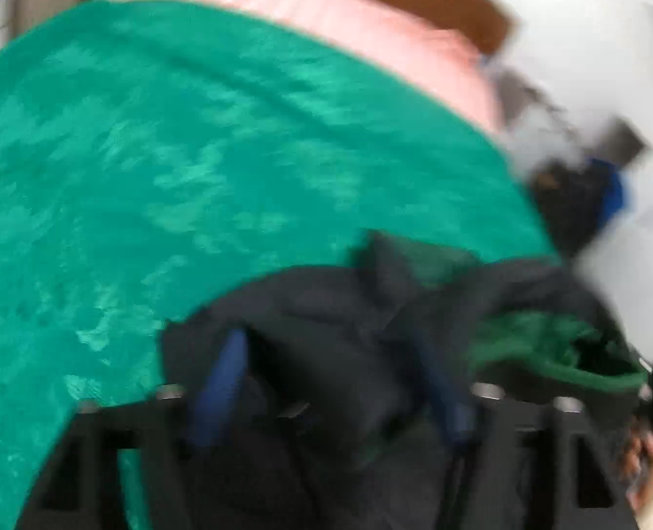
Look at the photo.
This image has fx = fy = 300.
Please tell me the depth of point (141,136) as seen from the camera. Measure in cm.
Roughly 33.6 centimetres from the viewpoint.
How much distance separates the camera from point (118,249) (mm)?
About 259 millimetres.
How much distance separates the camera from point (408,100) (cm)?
Point (408,100) sits about 84.4 centimetres away.
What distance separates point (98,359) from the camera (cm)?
Roughly 20.4 centimetres.
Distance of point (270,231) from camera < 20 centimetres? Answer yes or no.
no
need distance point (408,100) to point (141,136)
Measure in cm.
I get 80.4 centimetres.
